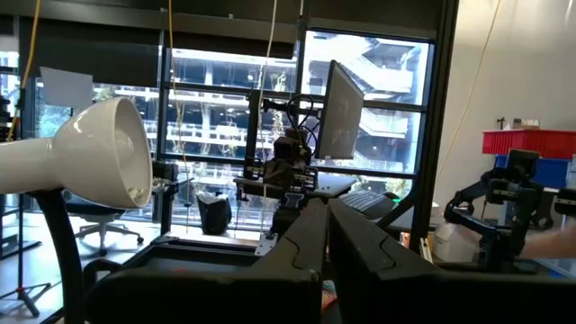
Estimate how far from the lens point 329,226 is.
88mm or so.
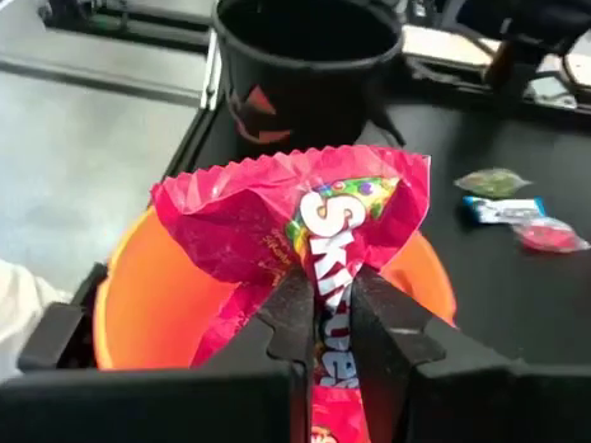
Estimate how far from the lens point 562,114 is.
533mm or so.
